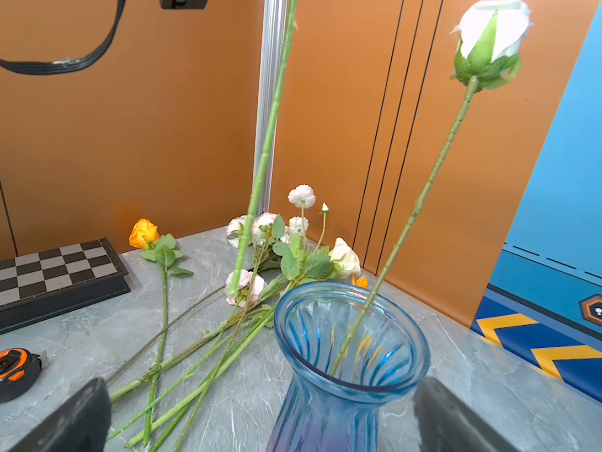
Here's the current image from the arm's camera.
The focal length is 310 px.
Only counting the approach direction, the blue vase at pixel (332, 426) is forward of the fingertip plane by 5.6cm.
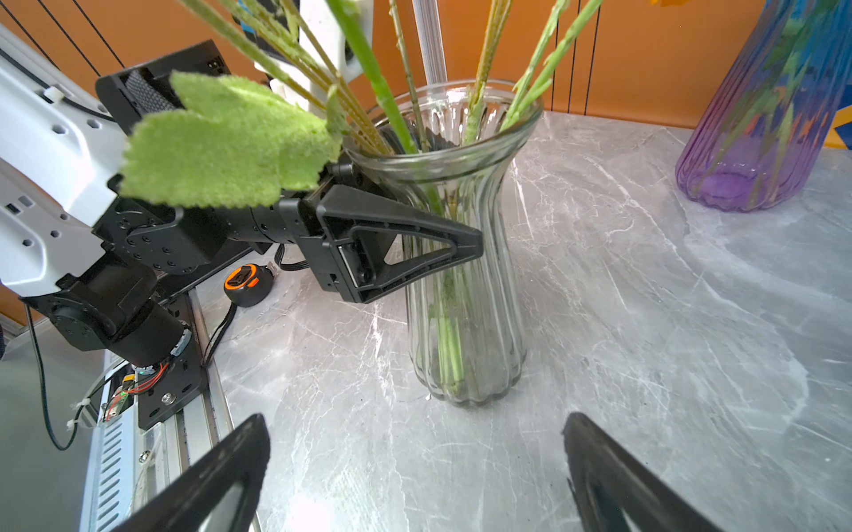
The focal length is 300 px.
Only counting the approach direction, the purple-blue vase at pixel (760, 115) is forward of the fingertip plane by 25.3cm.
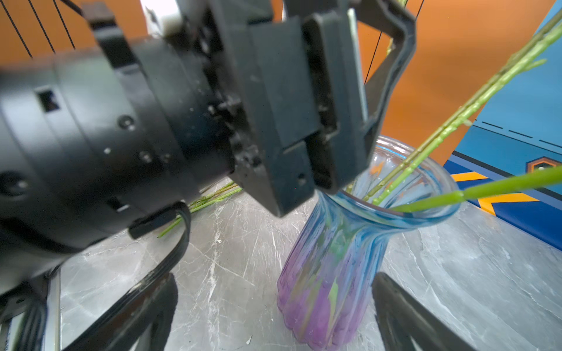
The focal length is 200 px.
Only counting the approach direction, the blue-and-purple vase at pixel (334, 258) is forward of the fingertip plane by 5.2cm.
